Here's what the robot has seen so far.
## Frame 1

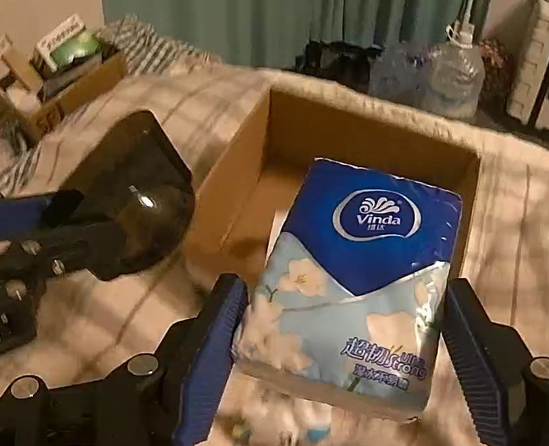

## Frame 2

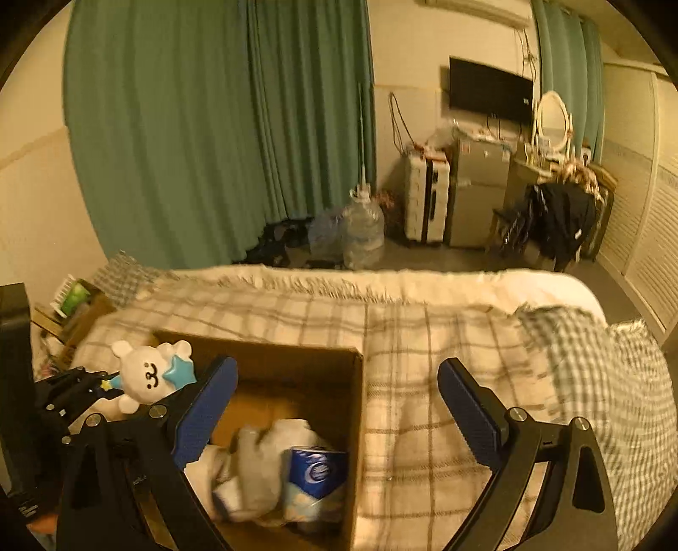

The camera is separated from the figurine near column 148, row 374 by 13.4 centimetres.
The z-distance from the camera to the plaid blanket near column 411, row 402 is 26.3 centimetres.
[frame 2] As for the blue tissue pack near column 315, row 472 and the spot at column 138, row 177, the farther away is the spot at column 138, row 177.
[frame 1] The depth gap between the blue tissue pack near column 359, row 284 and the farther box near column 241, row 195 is 32.9 centimetres.
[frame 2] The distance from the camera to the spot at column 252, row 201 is 183.3 centimetres.
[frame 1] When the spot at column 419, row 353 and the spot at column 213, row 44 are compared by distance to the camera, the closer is the spot at column 419, row 353.
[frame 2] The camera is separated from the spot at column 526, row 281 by 50.7 centimetres.
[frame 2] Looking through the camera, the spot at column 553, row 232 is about 84.7 centimetres away.
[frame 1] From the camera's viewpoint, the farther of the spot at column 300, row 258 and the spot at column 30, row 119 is the spot at column 30, row 119.
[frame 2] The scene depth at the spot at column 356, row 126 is 175.0 centimetres.
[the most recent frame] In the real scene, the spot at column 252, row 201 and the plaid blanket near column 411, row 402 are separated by 188.8 centimetres, point to point.
